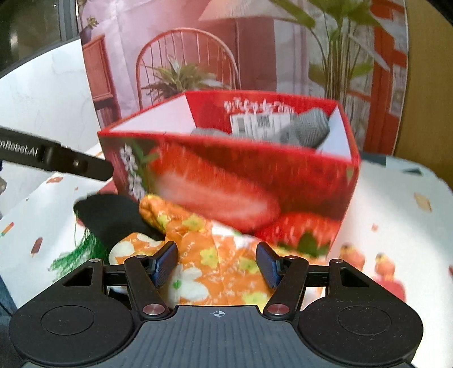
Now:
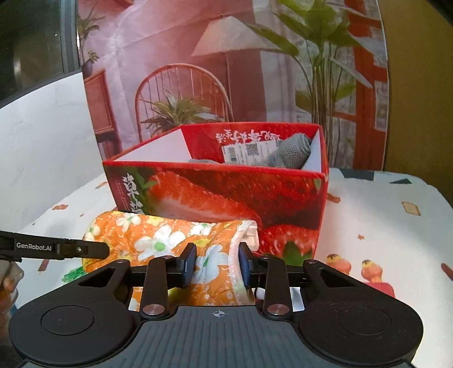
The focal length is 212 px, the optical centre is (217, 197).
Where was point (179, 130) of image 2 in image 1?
[183, 97]
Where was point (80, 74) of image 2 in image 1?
[78, 40]
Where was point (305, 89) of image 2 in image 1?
[320, 63]
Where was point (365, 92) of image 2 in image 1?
[383, 75]
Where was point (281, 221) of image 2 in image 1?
[301, 208]
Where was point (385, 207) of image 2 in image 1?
[398, 197]
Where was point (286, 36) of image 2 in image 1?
[302, 7]
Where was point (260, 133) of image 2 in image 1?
[272, 104]
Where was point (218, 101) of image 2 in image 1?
[225, 68]
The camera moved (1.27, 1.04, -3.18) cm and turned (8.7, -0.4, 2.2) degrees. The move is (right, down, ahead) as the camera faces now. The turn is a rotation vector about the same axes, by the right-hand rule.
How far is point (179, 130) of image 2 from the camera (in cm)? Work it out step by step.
Match in image 1: (183, 97)
Lens distortion: too large to triangulate
Estimated depth ≈ 46.0 cm
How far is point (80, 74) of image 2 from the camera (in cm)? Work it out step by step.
Match in image 1: (78, 40)
Lens distortion: too large to triangulate
Estimated depth ≈ 89.2 cm
